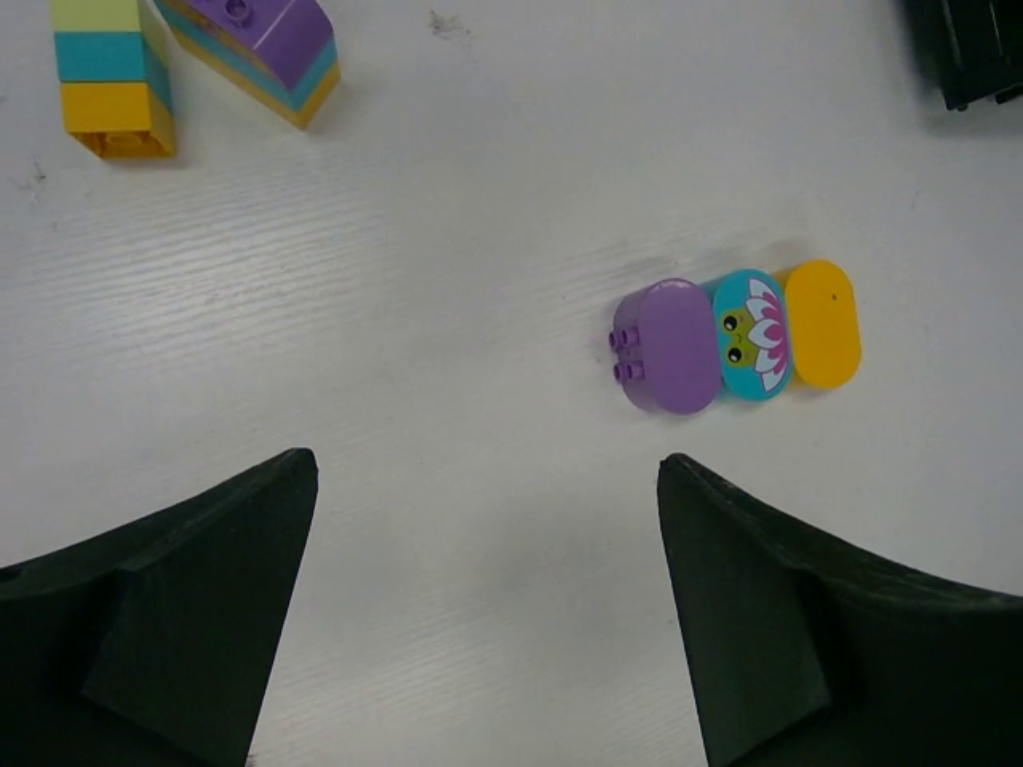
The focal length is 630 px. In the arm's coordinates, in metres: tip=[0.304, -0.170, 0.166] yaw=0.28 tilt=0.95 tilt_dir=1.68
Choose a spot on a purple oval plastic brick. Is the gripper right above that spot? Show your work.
Purple oval plastic brick: pixel (673, 355)
Spot straight below the gripper: (423, 442)
Offset right in the picture ≈ 0.110 m
Offset up in the picture ≈ 0.040 m
Picture right, in the arm's axes = (cos(yaw), sin(yaw)) = (cos(0.28), sin(0.28)) = (0.961, 0.276)
Picture up, in the arm's axes = (-sin(yaw), cos(yaw)) = (-0.276, 0.961)
Move = offset right · picture right + offset up · picture up = 0.110 · (0.961, 0.276) + 0.040 · (-0.276, 0.961) = (0.095, 0.069) m
New position = tip + move = (0.304, -0.170) + (0.095, 0.069) = (0.399, -0.101) m
Length of the move = √(0.095² + 0.069²) = 0.117 m
Lined up (within 0.02 m)? 0.117 ≥ 0.02, so no
